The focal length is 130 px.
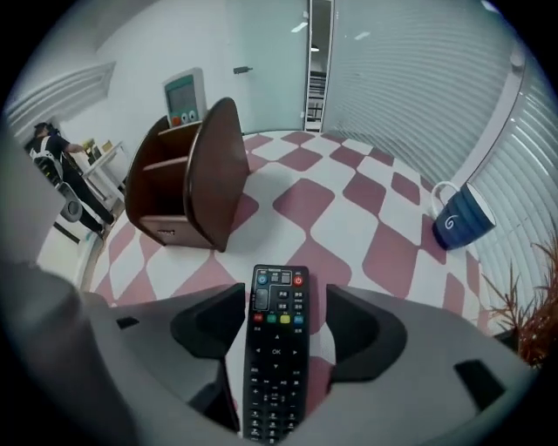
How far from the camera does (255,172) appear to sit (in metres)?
0.224

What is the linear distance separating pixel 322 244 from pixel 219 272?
0.390 ft

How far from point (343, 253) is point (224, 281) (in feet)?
0.435

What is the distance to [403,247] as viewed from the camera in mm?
138

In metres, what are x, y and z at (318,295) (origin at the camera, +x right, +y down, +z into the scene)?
(0.035, 0.071, 0.117)

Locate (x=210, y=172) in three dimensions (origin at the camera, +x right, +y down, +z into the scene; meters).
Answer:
(-0.065, -0.046, 0.107)

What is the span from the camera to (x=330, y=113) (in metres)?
0.790

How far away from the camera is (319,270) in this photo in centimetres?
13.1

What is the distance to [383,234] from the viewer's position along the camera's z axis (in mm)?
150

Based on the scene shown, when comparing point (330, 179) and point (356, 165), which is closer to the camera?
point (330, 179)

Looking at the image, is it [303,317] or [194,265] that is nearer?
[303,317]

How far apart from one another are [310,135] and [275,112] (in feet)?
6.168

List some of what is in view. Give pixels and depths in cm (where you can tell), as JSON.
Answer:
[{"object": "black remote", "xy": [275, 348]}, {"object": "mug", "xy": [462, 219]}, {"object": "container", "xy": [188, 179], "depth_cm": 8.3}]

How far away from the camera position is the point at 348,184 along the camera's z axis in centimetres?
20.3

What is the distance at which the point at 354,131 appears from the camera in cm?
57.5

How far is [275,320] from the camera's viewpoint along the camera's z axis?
8.4 centimetres

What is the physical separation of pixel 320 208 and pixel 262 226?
8.1 centimetres

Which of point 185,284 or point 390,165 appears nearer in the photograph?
point 185,284
